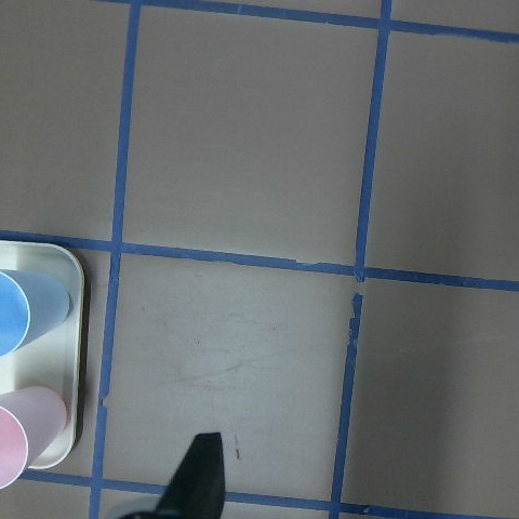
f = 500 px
How far apart sideways are the gripper tips and the pale blue cup at 27,303, and in what direction? I need it in centimeters. Digits only. Use signs: + is right.
=> -26.6
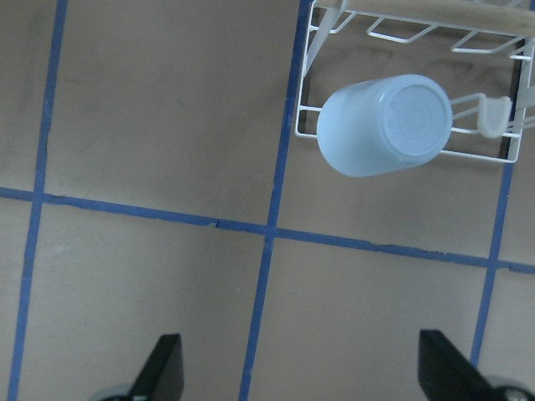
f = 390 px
How far apart sideways are the gripper tips and the white rack at 329,24, and in what direction? I need it in centimeters. Digits only. Use signs: + is right.
=> +2.7
